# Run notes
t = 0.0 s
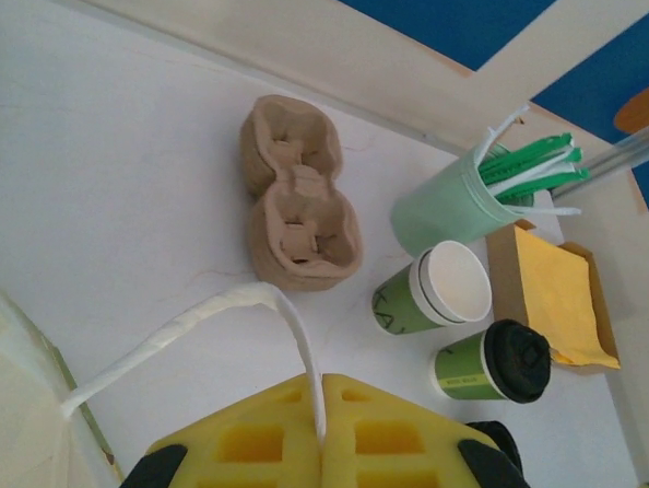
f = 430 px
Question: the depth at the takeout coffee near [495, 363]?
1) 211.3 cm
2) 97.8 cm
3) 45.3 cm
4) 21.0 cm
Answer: 3

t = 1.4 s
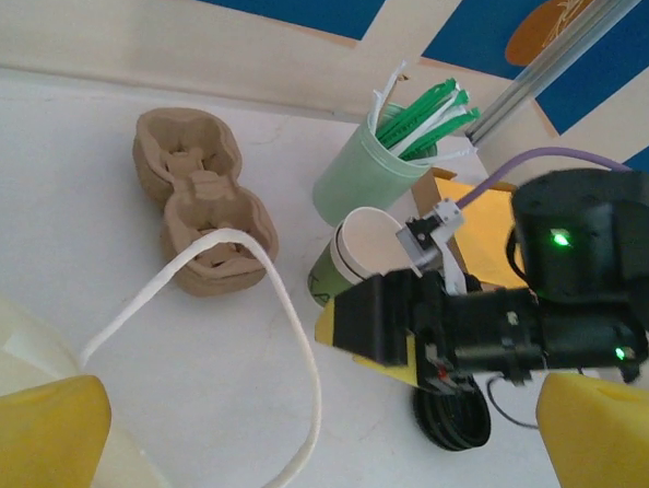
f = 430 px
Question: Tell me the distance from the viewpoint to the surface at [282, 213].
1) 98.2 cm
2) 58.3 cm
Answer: 2

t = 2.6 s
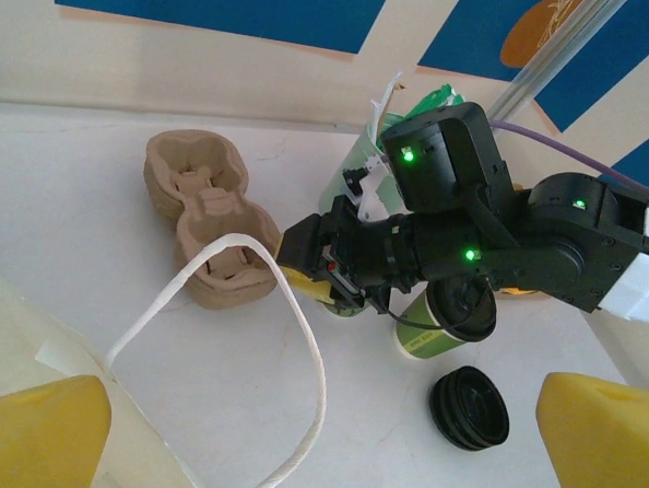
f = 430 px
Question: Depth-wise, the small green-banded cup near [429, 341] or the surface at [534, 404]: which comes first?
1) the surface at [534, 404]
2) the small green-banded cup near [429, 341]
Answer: 2

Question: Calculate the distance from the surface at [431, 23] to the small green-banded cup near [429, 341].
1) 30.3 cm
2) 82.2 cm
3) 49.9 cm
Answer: 3

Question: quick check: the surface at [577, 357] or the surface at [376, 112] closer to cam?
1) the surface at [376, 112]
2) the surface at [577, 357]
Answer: 1

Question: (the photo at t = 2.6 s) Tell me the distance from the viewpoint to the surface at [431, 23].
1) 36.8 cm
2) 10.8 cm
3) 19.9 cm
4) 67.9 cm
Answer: 4

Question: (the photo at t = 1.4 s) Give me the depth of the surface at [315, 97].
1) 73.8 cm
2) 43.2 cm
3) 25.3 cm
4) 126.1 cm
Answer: 1

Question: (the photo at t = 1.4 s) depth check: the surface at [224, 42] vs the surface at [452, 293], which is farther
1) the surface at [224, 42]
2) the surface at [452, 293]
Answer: 1

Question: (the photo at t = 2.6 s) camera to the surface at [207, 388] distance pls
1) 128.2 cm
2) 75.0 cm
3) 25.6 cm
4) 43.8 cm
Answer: 4

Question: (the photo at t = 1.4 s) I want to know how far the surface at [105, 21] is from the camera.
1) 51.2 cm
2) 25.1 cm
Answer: 1

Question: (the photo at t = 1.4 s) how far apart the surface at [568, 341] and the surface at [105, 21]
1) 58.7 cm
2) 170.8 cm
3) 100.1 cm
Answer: 1

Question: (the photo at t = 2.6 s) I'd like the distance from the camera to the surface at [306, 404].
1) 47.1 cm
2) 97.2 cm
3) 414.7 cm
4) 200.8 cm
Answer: 1

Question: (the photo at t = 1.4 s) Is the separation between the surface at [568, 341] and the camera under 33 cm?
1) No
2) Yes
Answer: 2

